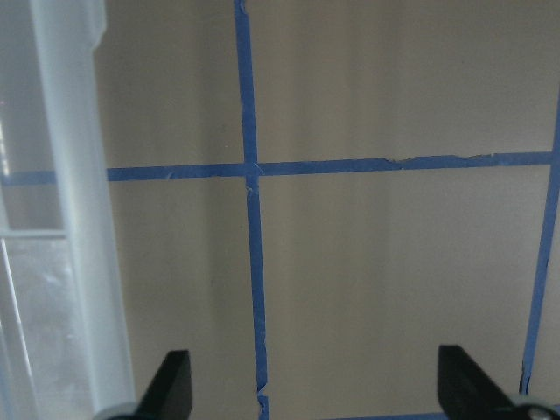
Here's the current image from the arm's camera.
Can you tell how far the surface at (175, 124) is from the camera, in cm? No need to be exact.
approx. 30 cm
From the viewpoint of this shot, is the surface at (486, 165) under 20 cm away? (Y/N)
N
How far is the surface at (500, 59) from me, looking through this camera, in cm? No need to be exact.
approx. 30 cm
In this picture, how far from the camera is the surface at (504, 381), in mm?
approx. 375 mm
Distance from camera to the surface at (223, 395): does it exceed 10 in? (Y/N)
Y
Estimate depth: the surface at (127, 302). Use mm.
approx. 339 mm
